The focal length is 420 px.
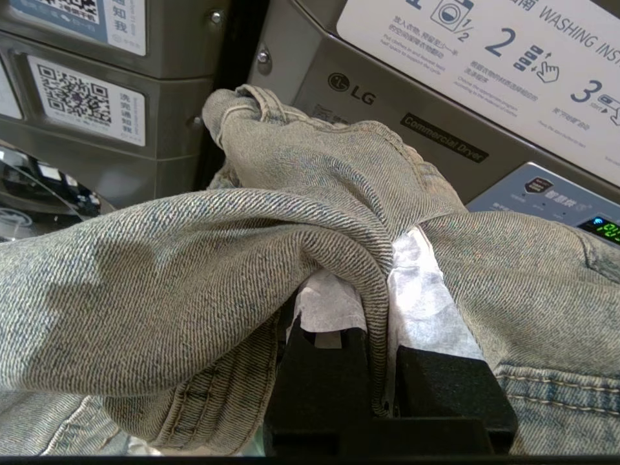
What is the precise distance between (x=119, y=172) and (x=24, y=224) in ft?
1.057

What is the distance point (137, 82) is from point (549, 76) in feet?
1.115

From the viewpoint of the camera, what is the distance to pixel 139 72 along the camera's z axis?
0.380 metres

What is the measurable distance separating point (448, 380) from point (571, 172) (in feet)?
1.047

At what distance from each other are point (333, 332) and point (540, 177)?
31.8 cm

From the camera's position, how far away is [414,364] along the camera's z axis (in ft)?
0.271

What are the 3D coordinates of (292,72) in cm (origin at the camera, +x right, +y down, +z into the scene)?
(-1.3, -12.4, 32.5)

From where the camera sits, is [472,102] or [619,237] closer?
[472,102]

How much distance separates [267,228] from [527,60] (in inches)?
9.36

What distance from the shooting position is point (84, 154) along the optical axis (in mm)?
509

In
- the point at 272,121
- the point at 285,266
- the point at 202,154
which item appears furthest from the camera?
the point at 202,154

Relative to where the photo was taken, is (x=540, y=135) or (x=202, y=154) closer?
(x=540, y=135)

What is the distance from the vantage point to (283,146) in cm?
14.9

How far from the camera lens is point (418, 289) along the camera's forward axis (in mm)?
99

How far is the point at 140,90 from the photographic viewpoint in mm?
401

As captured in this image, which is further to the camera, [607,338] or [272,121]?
[272,121]

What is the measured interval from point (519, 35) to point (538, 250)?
0.182 m

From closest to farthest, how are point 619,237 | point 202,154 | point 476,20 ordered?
point 476,20 < point 619,237 < point 202,154

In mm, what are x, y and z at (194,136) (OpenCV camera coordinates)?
(-131, -109, 486)

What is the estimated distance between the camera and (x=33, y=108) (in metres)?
0.440

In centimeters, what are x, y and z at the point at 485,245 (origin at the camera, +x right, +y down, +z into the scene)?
(5.3, 0.4, 12.4)

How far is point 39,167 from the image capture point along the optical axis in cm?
56.5

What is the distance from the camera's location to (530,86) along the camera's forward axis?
0.271 metres
